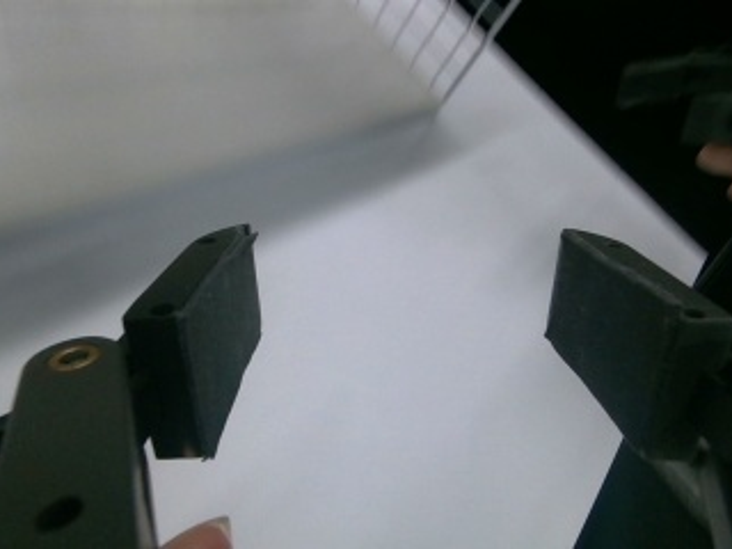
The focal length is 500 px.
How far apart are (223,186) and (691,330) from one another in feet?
0.767

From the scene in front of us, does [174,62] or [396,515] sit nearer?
[396,515]

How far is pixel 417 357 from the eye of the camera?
0.854 ft

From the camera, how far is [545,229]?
0.385m

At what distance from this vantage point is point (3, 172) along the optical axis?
0.200 meters

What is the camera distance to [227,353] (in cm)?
9.1

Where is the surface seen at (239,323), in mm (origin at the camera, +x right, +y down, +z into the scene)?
(-25, 10, 97)

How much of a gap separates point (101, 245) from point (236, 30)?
19.2cm

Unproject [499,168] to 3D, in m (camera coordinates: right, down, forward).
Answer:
(0.110, -0.087, 0.405)

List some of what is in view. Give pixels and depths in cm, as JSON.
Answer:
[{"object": "basket", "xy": [438, 44], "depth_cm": 46.9}]

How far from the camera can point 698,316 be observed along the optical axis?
74 mm

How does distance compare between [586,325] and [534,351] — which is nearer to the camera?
[586,325]

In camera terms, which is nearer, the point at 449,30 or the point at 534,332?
the point at 534,332

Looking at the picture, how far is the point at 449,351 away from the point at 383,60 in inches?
10.06

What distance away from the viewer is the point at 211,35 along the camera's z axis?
31.5 cm

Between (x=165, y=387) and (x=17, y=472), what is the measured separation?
0.025 m

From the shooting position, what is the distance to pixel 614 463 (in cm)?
28.1

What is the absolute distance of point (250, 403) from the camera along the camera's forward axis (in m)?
0.207
